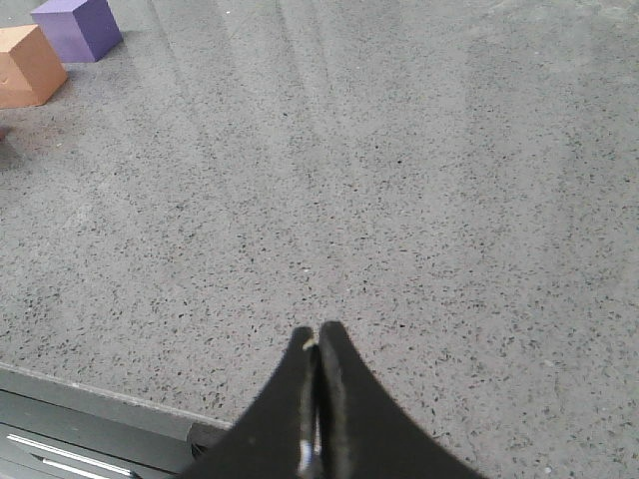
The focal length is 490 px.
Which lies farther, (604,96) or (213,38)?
(213,38)

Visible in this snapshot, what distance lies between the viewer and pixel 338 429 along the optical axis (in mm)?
74

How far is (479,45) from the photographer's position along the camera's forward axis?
0.48 m

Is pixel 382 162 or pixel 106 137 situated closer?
pixel 382 162

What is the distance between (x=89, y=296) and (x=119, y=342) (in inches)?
1.91

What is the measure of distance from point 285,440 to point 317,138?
0.36 meters

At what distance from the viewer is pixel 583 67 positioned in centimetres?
42.6

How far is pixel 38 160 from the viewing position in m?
0.45

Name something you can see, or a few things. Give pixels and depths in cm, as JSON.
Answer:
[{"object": "purple cube", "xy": [77, 25], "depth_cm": 55.8}, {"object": "orange cube", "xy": [30, 67], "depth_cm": 50.7}]

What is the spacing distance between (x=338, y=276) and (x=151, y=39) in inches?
18.11

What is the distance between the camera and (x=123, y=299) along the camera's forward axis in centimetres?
31.4

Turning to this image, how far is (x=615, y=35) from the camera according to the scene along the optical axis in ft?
1.50

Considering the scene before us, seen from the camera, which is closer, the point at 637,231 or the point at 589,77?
the point at 637,231

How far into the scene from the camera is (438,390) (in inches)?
9.52

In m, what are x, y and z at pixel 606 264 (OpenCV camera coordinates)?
(0.163, 0.021, 0.279)

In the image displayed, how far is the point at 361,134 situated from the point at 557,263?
185 millimetres

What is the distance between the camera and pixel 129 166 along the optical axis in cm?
42.0

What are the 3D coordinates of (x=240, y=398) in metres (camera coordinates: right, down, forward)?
(-0.039, 0.088, 0.254)
